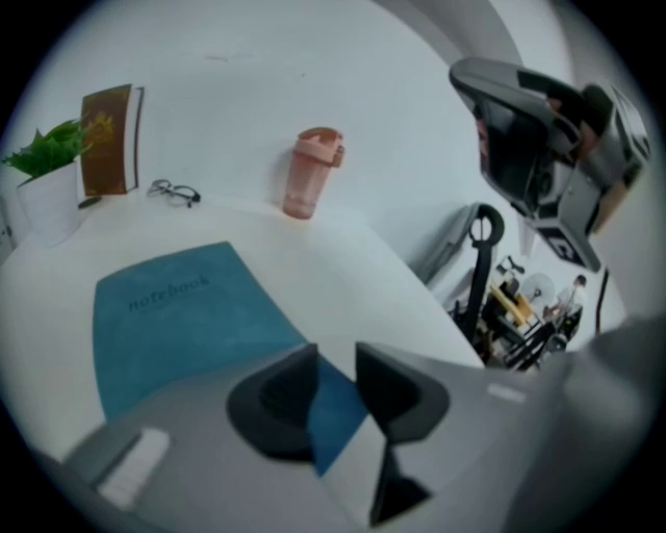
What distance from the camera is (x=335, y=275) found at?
0.24 metres

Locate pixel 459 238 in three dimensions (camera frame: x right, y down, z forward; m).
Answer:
(0.534, -0.119, 0.561)

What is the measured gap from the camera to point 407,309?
0.813 feet

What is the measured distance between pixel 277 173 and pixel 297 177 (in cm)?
7.1

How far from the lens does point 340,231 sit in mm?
360

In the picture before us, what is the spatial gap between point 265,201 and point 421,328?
1.336ft

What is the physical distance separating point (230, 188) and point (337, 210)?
267mm

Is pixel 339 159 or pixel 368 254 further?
pixel 368 254

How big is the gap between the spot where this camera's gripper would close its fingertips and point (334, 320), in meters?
0.07

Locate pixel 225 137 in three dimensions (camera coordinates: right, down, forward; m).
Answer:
(-0.213, -0.252, 0.217)

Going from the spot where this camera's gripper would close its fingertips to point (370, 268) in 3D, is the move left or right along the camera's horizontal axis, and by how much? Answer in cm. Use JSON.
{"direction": "right", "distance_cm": 6.2}

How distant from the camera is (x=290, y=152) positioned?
0.28m

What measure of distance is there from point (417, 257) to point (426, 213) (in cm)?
23.0

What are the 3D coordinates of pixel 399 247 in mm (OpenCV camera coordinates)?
(255, -77, 589)

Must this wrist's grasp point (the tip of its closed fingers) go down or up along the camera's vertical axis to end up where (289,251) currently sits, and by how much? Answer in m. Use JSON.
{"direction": "up", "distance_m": 0.077}

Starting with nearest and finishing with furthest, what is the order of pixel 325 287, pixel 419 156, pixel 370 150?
pixel 325 287 → pixel 370 150 → pixel 419 156

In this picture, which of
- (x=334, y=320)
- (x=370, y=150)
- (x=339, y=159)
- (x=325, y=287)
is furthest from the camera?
(x=370, y=150)

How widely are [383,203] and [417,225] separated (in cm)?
20.3

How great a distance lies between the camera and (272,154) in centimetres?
27.1

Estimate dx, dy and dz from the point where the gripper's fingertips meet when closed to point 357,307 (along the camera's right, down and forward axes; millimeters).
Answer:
(24, 3, 99)

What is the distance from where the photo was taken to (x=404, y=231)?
1.774 feet

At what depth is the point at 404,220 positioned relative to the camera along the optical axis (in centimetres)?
50.4

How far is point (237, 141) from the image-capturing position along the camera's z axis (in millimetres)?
230

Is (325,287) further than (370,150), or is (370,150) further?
(370,150)

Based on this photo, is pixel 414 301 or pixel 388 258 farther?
pixel 388 258

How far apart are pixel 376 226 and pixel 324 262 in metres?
0.31

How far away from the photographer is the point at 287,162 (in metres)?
0.29
